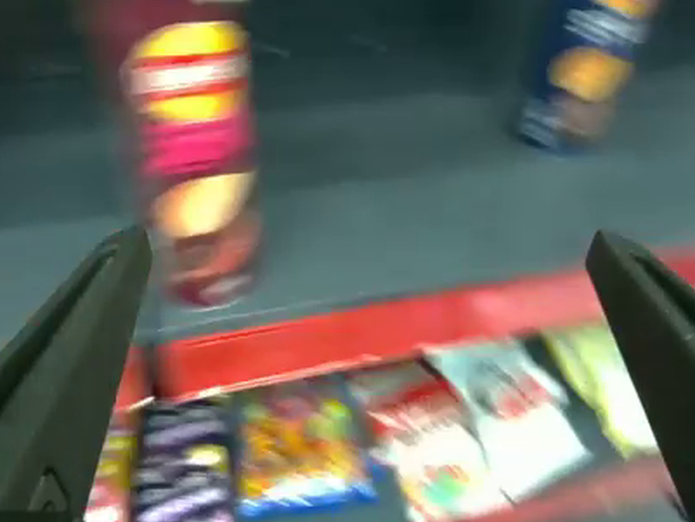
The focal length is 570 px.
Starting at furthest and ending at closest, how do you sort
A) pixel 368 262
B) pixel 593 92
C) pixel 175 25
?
1. pixel 593 92
2. pixel 368 262
3. pixel 175 25

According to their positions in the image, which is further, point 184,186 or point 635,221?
point 635,221

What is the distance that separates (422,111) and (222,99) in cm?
35.3

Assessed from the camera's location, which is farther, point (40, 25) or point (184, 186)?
point (40, 25)

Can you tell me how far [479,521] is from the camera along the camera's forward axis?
0.711 m

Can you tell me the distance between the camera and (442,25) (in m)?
0.594

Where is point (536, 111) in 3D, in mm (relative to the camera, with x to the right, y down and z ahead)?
(178, -141, 546)

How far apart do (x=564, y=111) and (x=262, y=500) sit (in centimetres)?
53.2

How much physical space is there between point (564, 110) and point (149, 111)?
38.3 centimetres

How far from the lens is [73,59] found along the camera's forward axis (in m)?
0.533

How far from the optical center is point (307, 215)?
460 mm

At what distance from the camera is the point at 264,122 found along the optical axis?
1.894ft

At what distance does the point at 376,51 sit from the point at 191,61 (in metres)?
0.356

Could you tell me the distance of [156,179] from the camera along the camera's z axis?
31.2cm

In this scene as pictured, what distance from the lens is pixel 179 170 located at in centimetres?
30.8

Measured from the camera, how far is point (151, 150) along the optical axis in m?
0.300

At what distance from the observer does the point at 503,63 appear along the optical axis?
64.0 cm

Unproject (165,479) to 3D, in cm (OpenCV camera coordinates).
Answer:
(-22.6, 27.1, 69.1)

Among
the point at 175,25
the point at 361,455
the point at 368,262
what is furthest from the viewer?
the point at 361,455

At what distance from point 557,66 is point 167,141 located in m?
0.369

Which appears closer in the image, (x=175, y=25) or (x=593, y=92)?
(x=175, y=25)

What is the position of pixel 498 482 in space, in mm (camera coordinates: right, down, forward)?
(193, 285, 729)

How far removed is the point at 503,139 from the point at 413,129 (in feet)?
0.293
